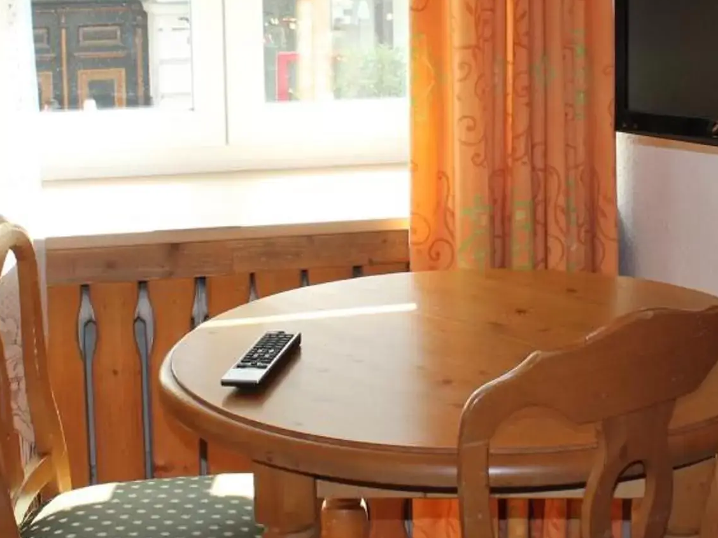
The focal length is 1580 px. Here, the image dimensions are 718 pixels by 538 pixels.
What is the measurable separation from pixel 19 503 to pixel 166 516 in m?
0.23

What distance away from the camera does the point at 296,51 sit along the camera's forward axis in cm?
372

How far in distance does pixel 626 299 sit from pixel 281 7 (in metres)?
1.41

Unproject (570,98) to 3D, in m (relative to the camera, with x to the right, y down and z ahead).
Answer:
(0.44, -0.36, 3.30)

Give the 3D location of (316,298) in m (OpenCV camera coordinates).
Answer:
(-0.07, 0.05, 2.72)

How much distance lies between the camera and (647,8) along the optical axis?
9.45ft

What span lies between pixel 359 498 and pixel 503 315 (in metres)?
0.37

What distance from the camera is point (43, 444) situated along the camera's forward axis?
9.00 ft

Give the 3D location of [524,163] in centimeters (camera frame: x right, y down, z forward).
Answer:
(34, -22, 328)

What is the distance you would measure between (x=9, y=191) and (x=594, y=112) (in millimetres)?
1201

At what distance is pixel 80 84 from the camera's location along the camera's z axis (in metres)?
3.65

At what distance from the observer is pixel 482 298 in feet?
8.75

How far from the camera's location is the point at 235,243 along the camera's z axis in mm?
3226

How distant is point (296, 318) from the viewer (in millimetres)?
2593

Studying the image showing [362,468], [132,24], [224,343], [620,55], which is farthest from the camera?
[132,24]

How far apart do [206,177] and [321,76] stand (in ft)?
1.17

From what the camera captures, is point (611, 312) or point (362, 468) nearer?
point (362, 468)

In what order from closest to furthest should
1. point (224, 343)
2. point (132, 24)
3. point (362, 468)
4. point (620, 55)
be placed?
point (362, 468) → point (224, 343) → point (620, 55) → point (132, 24)

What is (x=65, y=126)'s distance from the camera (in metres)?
3.66

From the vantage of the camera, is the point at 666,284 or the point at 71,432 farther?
the point at 71,432

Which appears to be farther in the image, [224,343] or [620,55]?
[620,55]

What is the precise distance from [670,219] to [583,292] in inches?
26.1

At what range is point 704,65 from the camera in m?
2.74
